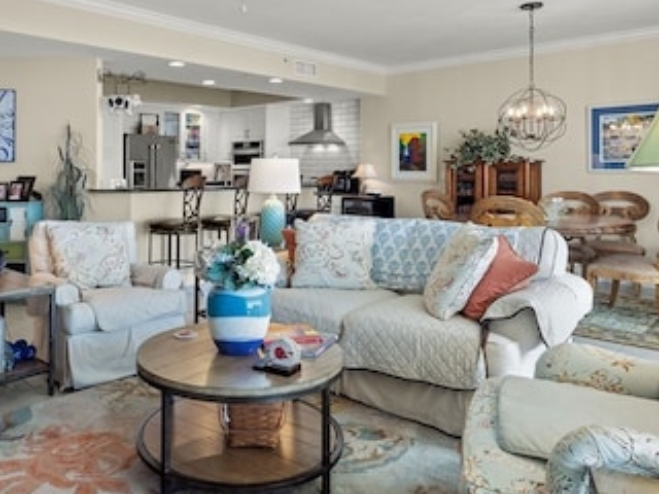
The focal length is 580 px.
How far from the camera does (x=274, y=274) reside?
2.52m

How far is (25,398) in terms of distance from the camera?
3.14 meters

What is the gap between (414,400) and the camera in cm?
316

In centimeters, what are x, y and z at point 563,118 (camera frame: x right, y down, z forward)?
(255, -149, 694)

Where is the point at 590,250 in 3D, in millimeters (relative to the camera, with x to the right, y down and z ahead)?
(2238, -21, 5681)

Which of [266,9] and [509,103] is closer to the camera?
[266,9]

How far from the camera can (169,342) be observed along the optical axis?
8.62 feet

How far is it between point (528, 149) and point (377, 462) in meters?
5.42

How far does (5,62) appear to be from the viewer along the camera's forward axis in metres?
5.11

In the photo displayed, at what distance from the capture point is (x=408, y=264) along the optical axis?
3.82 meters

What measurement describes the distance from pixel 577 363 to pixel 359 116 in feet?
22.3

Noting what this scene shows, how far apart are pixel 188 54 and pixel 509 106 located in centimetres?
392

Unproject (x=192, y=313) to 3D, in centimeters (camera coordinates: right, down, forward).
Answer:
(-115, 54, 476)

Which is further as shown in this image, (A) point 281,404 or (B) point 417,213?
(B) point 417,213

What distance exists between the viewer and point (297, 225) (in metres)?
3.92

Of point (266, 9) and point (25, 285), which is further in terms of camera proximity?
point (266, 9)

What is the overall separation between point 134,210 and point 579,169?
16.0ft

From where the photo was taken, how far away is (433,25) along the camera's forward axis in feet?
19.1

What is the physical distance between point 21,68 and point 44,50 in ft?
2.31

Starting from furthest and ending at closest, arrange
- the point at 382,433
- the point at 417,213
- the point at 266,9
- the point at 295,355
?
the point at 417,213, the point at 266,9, the point at 382,433, the point at 295,355

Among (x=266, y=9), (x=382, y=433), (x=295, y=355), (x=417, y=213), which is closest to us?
(x=295, y=355)

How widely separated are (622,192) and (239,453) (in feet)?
18.0

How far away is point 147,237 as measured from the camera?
5.80 m
